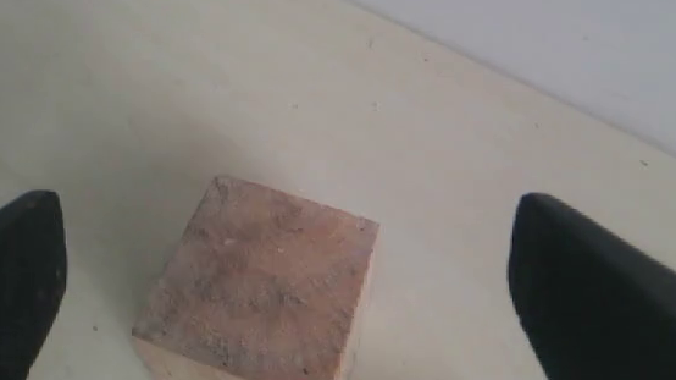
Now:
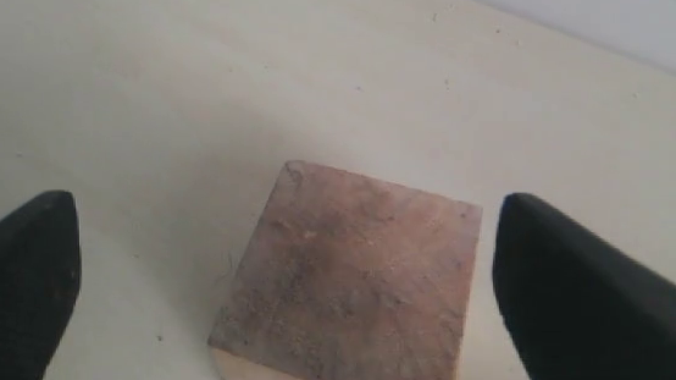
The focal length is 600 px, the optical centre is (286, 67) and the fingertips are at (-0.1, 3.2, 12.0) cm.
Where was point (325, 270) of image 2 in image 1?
[239, 273]
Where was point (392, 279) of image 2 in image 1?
[295, 282]
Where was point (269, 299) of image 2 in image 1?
[188, 297]
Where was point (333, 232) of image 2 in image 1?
[250, 240]
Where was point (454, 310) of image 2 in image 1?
[345, 311]
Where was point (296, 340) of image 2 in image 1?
[209, 333]
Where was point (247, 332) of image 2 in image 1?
[166, 325]
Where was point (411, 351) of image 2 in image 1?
[305, 344]
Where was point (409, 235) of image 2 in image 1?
[314, 245]
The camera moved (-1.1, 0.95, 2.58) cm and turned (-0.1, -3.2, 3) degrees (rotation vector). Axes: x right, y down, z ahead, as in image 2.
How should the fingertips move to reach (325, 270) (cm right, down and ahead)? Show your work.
In image 1: (239, 273)
Lens distortion: small
Without the rotation = (239, 273) rotated by (0.1, 3.2, -3) degrees = (283, 273)
Shift in x = 283 - 325 = -42 px
Pixels from centre = 283 - 286 = -3 px
Depth = (focal length · move right - pixels from centre · move ahead) / shift = (600 · (-1.1) - (-3) · 2.58) / (-42) = (-660 - (-7.74)) / (-42) = -652.26 / (-42) = 15.5 cm
Right of the camera = (x - centre x) · depth / focal length = (325 - 286) · 15.5 / 600 = 1.0 cm
Down from the camera = (y - centre y) · depth / focal length = (270 - 67) · 15.5 / 600 = 5.2 cm
Offset = (right, down, depth) - fingertips = (1.0, 5.2, 15.5) - (-0.1, 3.2, 12.0) = (1.1, 2.0, 3.5) cm
Is that point where the fingertips would close? no
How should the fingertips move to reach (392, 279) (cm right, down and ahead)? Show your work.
In image 1: (295, 282)
Lens distortion: small
Without the rotation = (295, 282) rotated by (0.1, 3.2, -3) degrees = (340, 280)
Shift in x = 340 - 392 = -52 px
Pixels from centre = 340 - 286 = 54 px
Depth = (focal length · move right - pixels from centre · move ahead) / shift = (600 · (-1.1) - 54 · 2.58) / (-52) = (-660 - 139.32) / (-52) = -799.32 / (-52) = 15.4 cm
Right of the camera = (x - centre x) · depth / focal length = (392 - 286) · 15.4 / 600 = 2.7 cm
Down from the camera = (y - centre y) · depth / focal length = (279 - 67) · 15.4 / 600 = 5.4 cm
Offset = (right, down, depth) - fingertips = (2.7, 5.4, 15.4) - (-0.1, 3.2, 12.0) = (2.8, 2.2, 3.4) cm
Is that point where the fingertips would close? no
